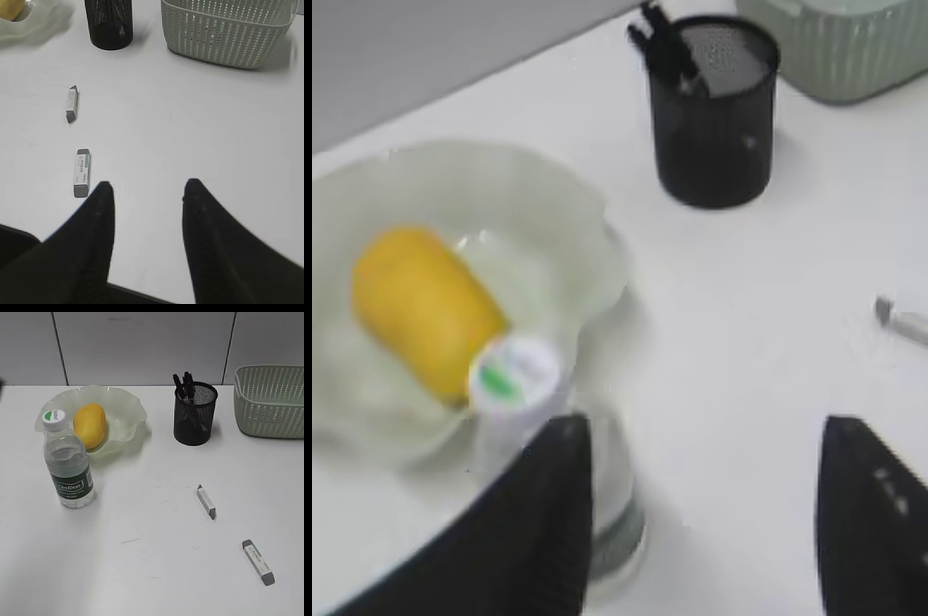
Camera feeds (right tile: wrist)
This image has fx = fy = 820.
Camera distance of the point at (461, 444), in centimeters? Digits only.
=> 44.9
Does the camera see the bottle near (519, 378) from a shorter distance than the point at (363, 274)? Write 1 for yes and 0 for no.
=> 1
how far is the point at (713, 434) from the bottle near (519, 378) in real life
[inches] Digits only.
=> 7.6
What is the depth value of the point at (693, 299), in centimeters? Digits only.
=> 48.6
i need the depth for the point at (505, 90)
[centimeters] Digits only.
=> 60.9
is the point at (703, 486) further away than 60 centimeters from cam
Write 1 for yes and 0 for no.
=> 0
